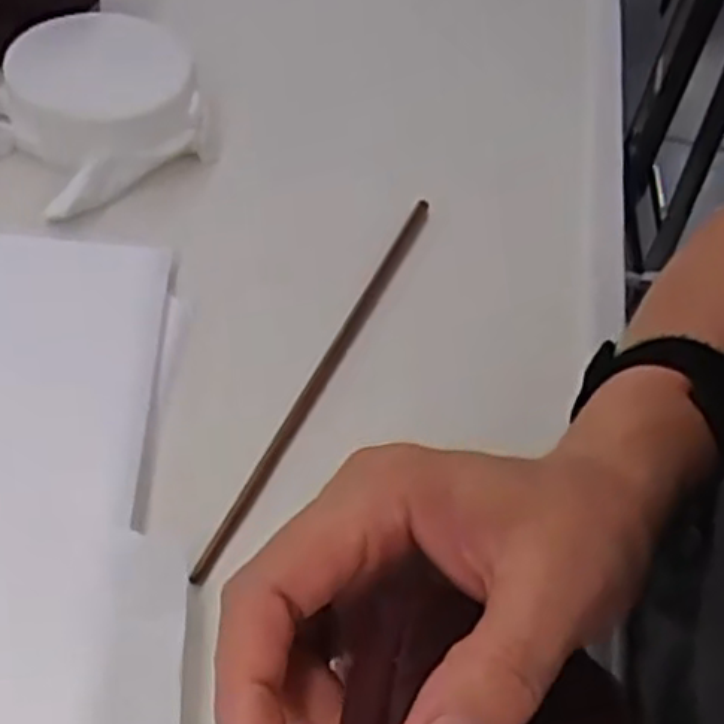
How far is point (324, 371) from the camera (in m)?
0.42
